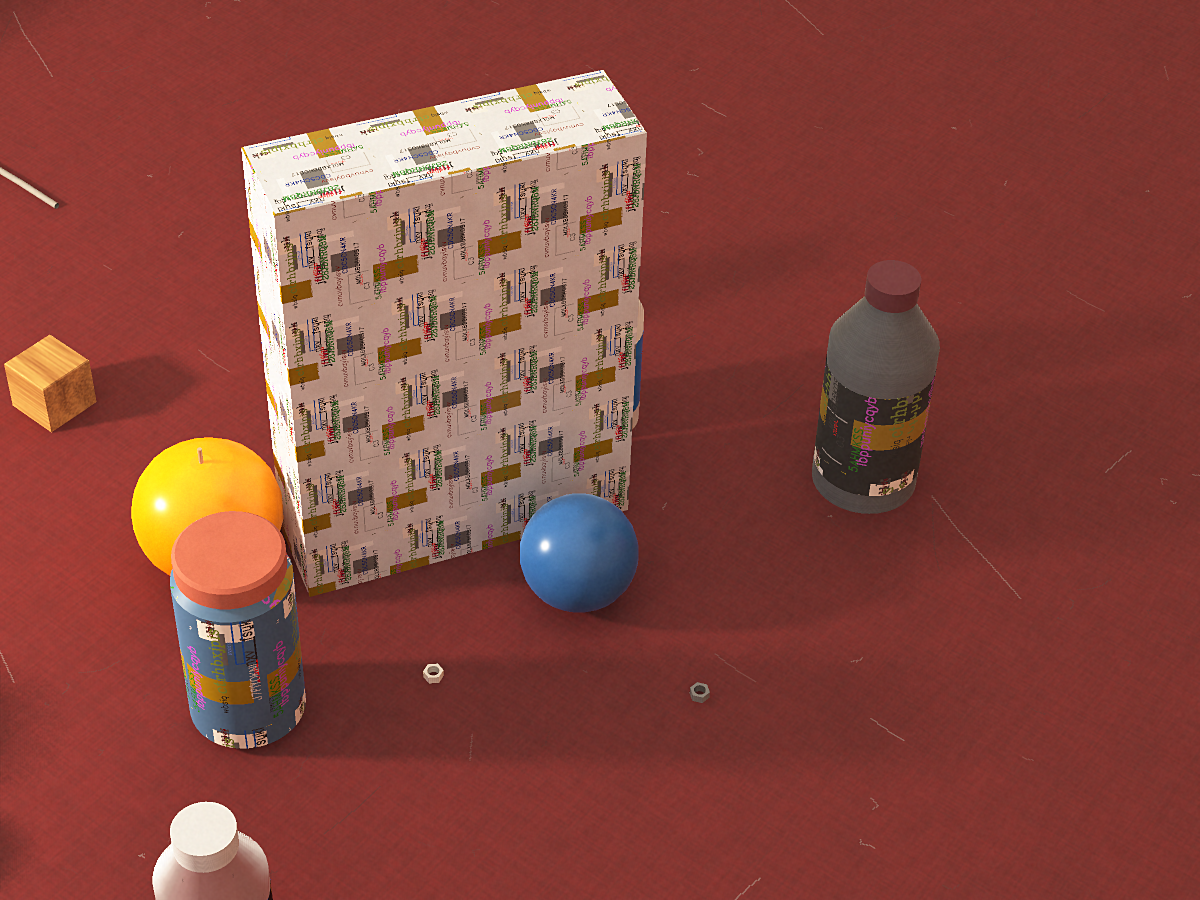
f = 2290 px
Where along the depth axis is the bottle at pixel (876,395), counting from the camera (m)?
1.29 meters from the camera.
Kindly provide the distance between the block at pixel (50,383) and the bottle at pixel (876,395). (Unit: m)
Just about 0.49 meters.
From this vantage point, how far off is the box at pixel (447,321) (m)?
Somewhere near 1.19 meters.
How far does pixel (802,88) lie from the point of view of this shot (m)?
The camera is 1.66 meters from pixel (802,88).
